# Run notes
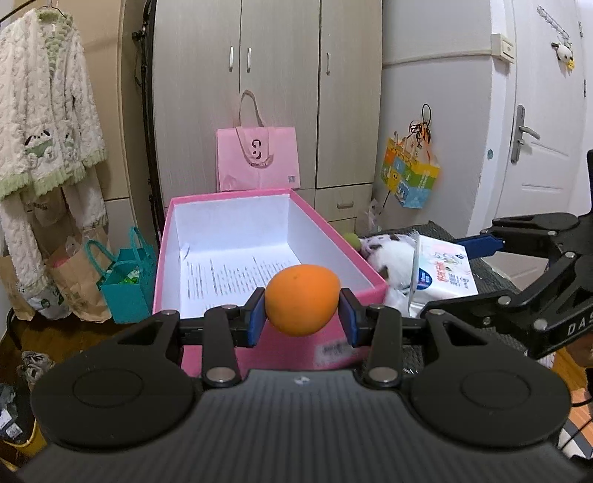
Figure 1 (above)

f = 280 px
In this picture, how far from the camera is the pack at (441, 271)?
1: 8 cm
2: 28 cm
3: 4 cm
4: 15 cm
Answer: 4: 15 cm
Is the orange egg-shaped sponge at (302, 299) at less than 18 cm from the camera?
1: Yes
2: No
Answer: 1: Yes
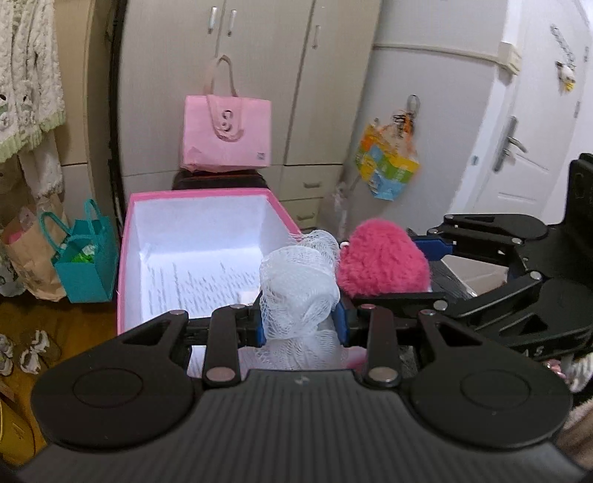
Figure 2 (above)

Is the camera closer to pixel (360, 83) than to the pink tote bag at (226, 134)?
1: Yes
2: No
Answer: 2: No
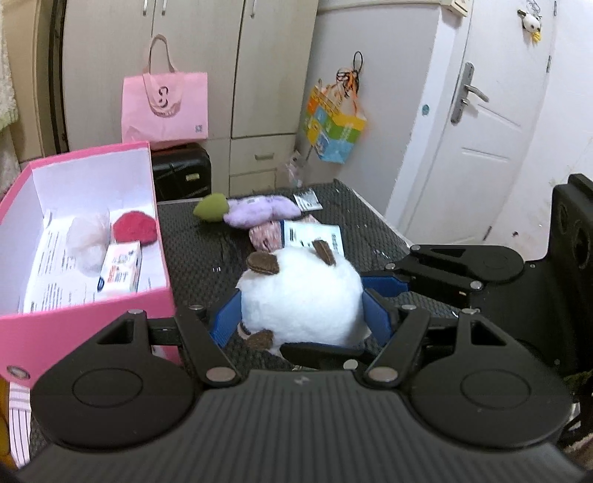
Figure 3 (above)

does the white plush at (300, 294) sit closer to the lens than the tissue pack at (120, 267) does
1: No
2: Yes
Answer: 2: Yes
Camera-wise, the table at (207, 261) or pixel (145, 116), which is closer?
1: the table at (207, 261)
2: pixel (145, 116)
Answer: 1: the table at (207, 261)
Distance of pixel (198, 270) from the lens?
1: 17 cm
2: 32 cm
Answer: 2: 32 cm
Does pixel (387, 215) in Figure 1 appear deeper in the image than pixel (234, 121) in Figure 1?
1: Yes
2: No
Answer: 1: Yes
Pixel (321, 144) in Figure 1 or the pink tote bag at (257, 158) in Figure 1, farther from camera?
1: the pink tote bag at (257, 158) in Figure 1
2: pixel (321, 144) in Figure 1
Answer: 2: pixel (321, 144) in Figure 1
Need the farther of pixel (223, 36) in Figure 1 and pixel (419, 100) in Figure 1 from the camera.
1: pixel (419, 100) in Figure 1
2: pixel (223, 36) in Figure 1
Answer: 1: pixel (419, 100) in Figure 1
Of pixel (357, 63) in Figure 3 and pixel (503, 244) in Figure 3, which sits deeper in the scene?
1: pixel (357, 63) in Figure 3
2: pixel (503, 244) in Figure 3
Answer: 2: pixel (503, 244) in Figure 3
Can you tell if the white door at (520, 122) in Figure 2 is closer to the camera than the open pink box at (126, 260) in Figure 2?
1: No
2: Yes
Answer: 1: No
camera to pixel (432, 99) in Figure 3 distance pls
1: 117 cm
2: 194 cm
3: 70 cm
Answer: 3: 70 cm
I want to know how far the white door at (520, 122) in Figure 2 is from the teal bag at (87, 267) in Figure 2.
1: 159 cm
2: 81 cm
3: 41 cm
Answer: 1: 159 cm
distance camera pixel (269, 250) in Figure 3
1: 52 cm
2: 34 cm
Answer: 2: 34 cm
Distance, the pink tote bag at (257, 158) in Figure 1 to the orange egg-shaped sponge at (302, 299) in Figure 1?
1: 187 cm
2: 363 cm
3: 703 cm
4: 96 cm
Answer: 4: 96 cm
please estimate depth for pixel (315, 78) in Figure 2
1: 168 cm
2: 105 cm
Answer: 2: 105 cm
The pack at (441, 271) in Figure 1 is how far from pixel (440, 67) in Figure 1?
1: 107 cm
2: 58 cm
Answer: 1: 107 cm
